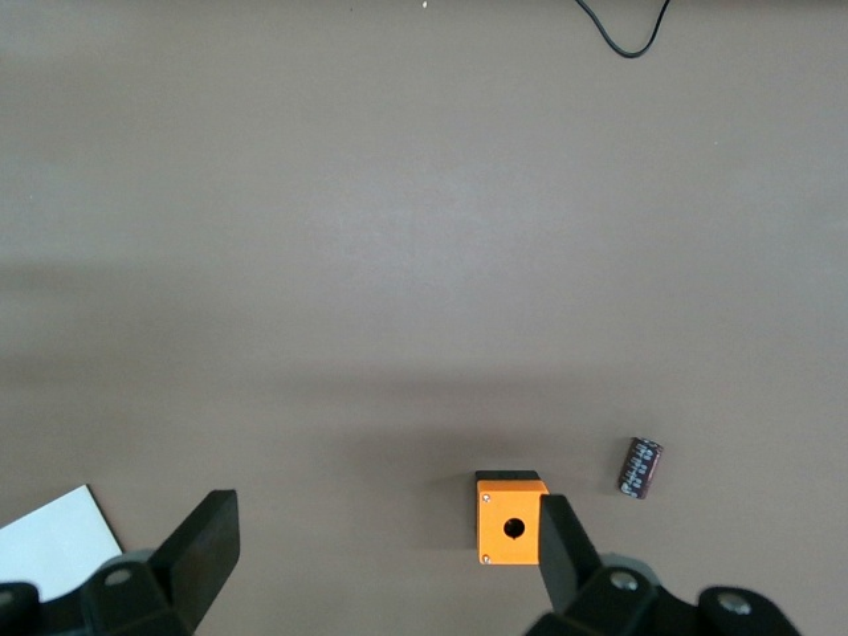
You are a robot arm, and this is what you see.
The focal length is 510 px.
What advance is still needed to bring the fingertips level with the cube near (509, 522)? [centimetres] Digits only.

35.0

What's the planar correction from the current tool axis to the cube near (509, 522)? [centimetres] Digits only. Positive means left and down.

(-10.0, 19.4)

